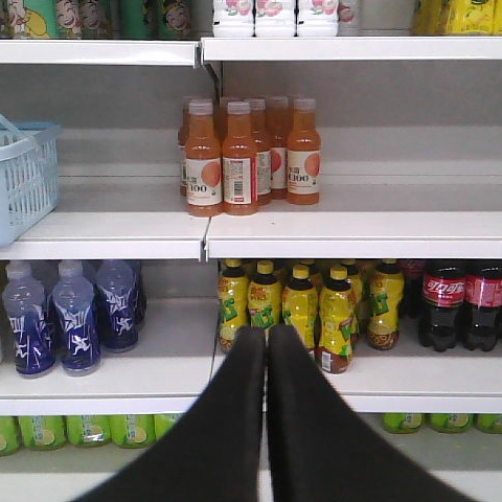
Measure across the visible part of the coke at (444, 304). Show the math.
Actual size ~ 6.8 cm
Endpoints: (423, 302), (459, 306)
Size in pixels = sqrt((459 - 423)**2 + (306 - 302)**2) = 36 px
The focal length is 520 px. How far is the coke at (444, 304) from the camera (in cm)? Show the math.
Depth = focal length * actual size / size in pixels = 520 * 6.8 / 36 = 98.2 cm
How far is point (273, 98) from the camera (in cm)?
99.2
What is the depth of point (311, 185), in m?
0.986
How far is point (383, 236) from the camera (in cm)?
83.3
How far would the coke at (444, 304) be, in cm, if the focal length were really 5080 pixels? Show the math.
Depth = focal length * actual size / size in pixels = 5080 * 6.8 / 36 = 959.6 cm
